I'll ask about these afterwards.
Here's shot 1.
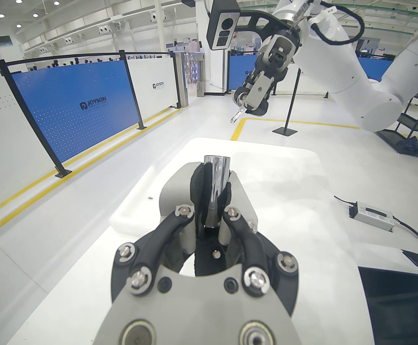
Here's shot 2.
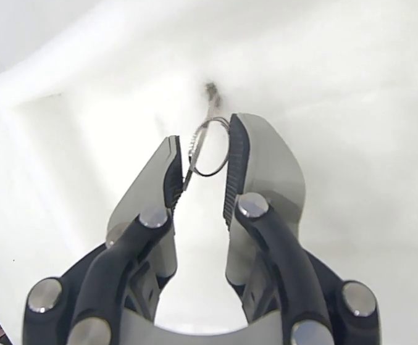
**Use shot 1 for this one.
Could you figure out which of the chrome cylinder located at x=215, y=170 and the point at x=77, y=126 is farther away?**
point at x=77, y=126

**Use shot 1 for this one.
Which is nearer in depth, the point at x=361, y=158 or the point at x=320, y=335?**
point at x=320, y=335

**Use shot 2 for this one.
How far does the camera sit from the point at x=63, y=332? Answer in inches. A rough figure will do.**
3

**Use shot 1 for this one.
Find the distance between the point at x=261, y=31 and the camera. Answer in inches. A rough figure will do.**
10

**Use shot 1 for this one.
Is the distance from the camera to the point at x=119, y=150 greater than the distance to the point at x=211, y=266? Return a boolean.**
True

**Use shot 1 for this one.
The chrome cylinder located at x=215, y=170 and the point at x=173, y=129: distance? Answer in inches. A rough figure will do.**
111

